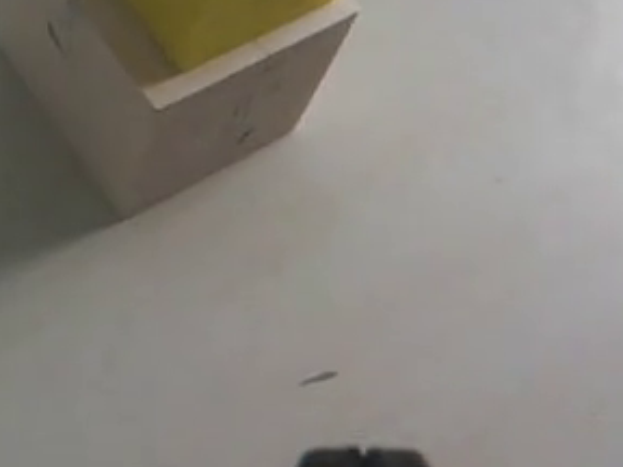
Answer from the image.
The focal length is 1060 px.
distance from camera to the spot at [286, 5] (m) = 0.314
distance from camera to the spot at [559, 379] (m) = 0.394
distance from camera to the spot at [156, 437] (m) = 0.345
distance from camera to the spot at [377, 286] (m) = 0.389
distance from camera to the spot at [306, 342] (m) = 0.373
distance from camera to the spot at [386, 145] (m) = 0.415
